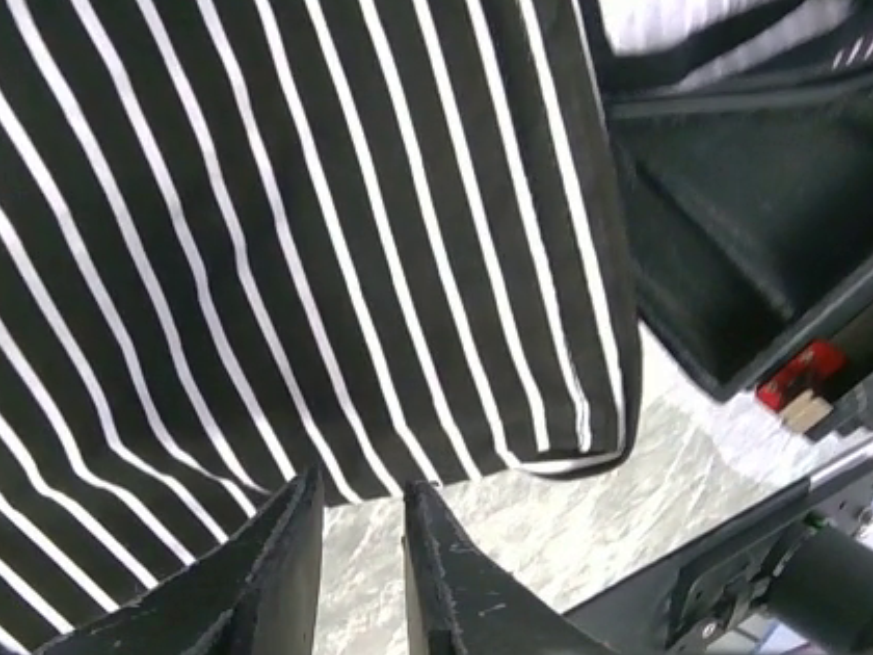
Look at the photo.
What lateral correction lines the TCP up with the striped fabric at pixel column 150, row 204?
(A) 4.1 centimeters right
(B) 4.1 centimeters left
(B) 4.1 centimeters left
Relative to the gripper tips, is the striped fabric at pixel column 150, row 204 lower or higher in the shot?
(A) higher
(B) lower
(A) higher
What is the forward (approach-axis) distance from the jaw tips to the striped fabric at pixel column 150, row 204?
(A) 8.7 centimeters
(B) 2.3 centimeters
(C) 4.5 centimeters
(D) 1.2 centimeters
(C) 4.5 centimeters
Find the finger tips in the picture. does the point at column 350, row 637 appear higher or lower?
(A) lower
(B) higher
(A) lower
